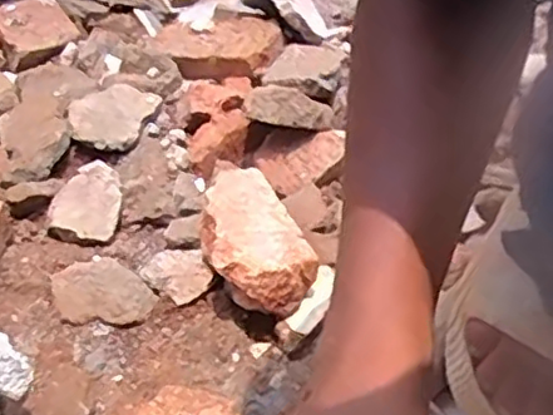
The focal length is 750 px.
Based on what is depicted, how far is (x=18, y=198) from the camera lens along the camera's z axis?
2.218 ft

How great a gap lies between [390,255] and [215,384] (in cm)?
30.9

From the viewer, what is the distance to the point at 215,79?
84.6cm

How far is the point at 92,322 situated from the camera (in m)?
0.608

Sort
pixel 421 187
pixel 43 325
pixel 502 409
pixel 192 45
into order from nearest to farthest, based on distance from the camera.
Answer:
1. pixel 421 187
2. pixel 502 409
3. pixel 43 325
4. pixel 192 45

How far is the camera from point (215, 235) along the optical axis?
1.996 feet

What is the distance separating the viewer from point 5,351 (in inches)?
18.85

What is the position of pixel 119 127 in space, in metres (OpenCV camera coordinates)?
(-0.159, -0.082, 0.753)

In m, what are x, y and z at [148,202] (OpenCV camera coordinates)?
(-0.120, -0.005, 0.697)

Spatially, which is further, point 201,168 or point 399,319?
point 201,168

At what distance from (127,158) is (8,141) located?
12.9 cm

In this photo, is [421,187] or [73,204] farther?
[73,204]

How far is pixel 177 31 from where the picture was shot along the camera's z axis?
916 mm

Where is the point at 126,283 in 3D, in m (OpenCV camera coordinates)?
(-0.126, 0.064, 0.622)

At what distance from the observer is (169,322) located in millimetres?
612

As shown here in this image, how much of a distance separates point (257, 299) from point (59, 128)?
12.06 inches

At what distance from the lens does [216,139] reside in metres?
0.761

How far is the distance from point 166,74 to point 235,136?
13.6 cm

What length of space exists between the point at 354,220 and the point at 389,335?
5.6cm

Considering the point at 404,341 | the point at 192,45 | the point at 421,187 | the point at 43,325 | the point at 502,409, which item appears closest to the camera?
the point at 404,341

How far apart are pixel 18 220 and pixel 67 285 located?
91mm

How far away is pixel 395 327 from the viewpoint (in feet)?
0.957

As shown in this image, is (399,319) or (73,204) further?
(73,204)
